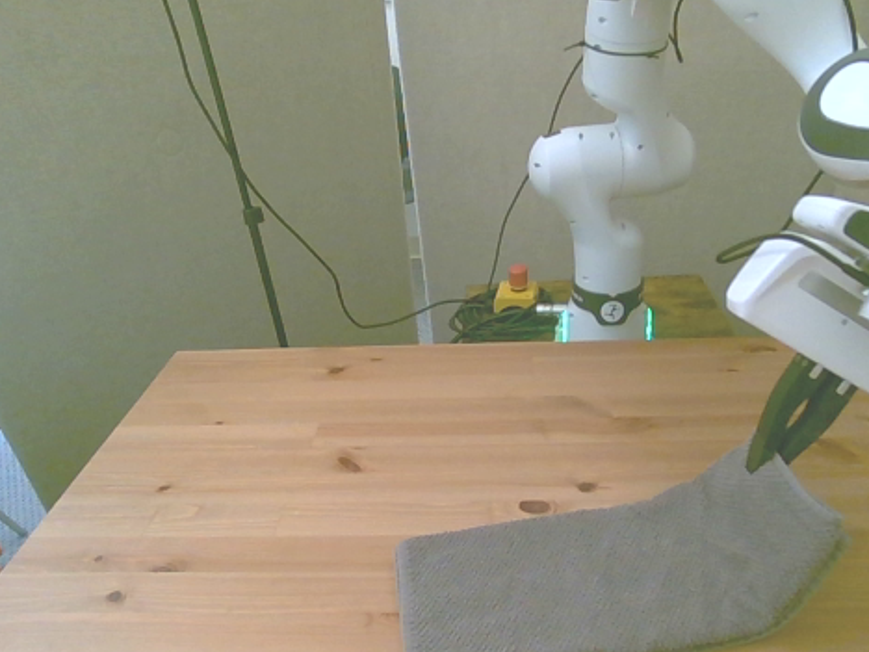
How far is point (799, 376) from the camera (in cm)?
55.1
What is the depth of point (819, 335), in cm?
53.2
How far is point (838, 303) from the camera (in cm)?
52.5
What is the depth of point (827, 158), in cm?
55.4
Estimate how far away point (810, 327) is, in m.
0.529
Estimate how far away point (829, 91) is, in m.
0.542
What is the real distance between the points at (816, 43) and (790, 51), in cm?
2.3
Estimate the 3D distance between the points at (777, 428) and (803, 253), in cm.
13.9
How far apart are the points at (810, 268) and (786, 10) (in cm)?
29.5
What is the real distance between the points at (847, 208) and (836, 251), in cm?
3.0
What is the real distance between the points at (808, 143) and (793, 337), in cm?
15.8
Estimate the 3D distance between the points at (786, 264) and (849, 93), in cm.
14.3
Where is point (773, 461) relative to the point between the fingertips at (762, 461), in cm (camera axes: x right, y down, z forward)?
0.6, -0.1, -0.9
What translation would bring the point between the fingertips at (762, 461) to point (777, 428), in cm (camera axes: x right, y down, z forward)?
0.4, -2.8, -2.2
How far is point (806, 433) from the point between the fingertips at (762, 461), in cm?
4.1
